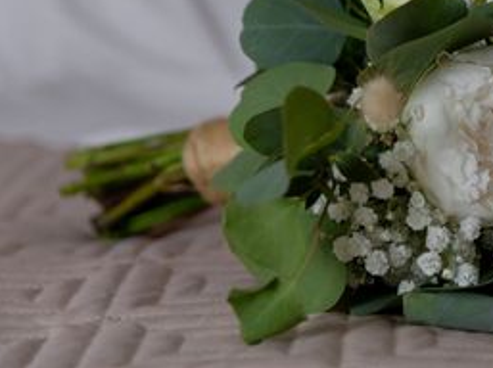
depth reading for the bouquet stem bundle at x=146, y=179:
1294 mm.
range to the spot at x=342, y=144:
1067 mm.
the bridal bouquet at x=490, y=85 depth value:
1055 mm.
estimated 3D distance, the bridal bouquet at x=490, y=85 to the bouquet stem bundle at x=146, y=179:
315 mm.
